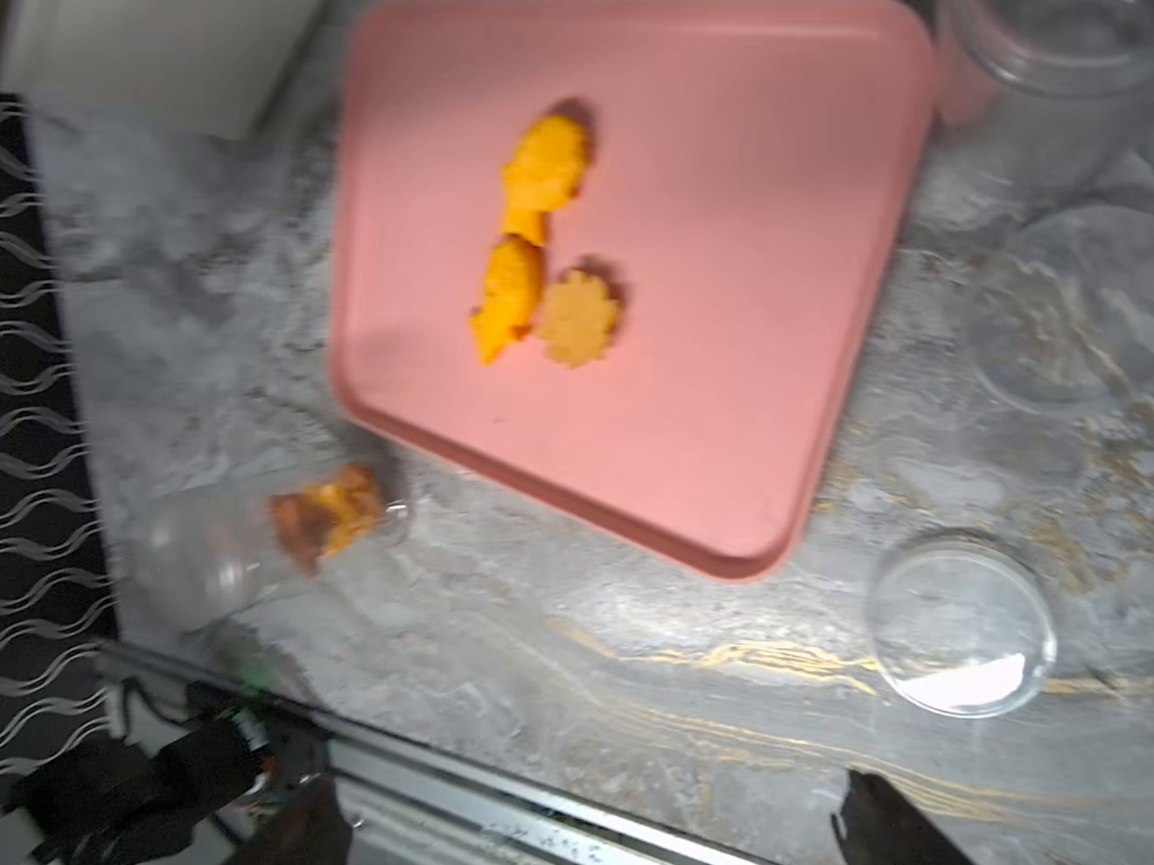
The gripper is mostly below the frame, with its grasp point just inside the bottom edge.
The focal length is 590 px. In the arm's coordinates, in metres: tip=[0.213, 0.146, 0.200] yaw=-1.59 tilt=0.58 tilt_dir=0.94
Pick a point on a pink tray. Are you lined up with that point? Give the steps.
Pink tray: at (756, 102)
Where the gripper would land: (806, 544)
Offset right in the image ~ -0.028 m
Offset up in the image ~ 0.173 m
Image right, in the arm's axes = (cos(yaw), sin(yaw)) = (cos(-1.59), sin(-1.59)) = (-0.019, -1.000)
Image up, in the arm's axes = (-sin(yaw), cos(yaw)) = (1.000, -0.019)
Move = offset right * image right + offset up * image up = -0.028 * (-0.019, -1.000) + 0.173 * (1.000, -0.019) = (0.174, 0.025) m
New position = tip + move = (0.213, 0.146) + (0.174, 0.025) = (0.387, 0.171) m
Length of the move = sqrt(0.174**2 + 0.025**2) = 0.176 m
Lined up (within 0.02 m)? 0.176 >= 0.02, so no
